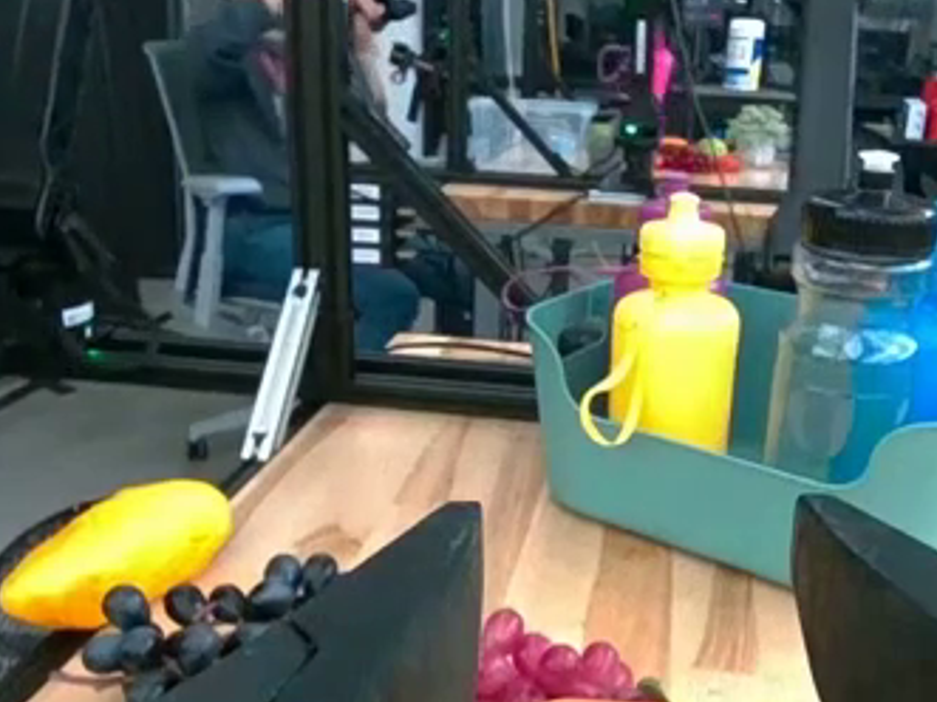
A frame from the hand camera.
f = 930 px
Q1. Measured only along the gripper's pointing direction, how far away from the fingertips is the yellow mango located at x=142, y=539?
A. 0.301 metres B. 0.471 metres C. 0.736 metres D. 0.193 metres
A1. A

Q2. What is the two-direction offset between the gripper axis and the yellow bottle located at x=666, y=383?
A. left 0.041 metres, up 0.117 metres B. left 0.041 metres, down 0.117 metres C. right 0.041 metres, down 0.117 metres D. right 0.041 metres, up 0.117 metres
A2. C

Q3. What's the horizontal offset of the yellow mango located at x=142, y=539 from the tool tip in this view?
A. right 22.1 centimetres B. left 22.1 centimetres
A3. B

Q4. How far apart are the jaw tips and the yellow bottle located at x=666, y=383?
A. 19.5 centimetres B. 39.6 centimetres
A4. B

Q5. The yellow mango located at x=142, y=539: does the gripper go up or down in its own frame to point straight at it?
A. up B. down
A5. B

